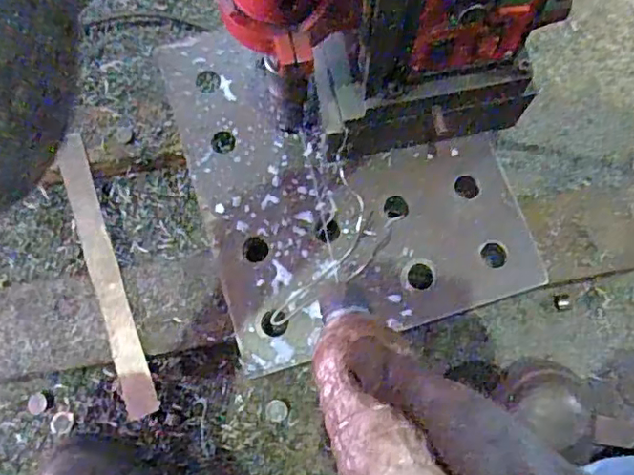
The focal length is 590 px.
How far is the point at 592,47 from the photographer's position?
0.746 m

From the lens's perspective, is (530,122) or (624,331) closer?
(624,331)

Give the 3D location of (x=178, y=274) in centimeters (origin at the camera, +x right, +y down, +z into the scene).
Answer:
(-14.6, 3.9, 61.6)

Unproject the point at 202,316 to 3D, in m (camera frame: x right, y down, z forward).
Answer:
(-0.118, 0.081, 0.605)

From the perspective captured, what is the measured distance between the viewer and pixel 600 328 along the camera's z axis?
643mm

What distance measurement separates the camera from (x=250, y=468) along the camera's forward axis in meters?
0.613

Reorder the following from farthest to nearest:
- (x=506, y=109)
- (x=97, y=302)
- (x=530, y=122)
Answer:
(x=530, y=122), (x=97, y=302), (x=506, y=109)

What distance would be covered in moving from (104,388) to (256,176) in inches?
10.94

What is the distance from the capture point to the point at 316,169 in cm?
59.1

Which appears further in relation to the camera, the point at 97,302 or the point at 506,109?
the point at 97,302

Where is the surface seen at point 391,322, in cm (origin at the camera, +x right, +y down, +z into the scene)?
(7.1, 8.1, 55.6)

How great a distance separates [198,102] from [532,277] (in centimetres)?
38.3

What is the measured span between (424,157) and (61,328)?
41.2 centimetres

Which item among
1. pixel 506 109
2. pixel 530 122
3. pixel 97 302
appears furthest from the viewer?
pixel 530 122

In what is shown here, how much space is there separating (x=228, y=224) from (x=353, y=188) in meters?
0.130

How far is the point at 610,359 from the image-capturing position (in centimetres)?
63.7

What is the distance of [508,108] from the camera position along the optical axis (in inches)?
21.66

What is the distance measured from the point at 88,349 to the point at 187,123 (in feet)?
0.836

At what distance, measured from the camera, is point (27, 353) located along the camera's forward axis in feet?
1.962

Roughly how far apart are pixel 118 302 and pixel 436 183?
1.151 ft

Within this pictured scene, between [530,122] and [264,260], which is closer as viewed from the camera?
[264,260]

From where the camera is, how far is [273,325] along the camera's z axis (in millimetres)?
555

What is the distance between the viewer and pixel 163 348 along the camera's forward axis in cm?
60.1
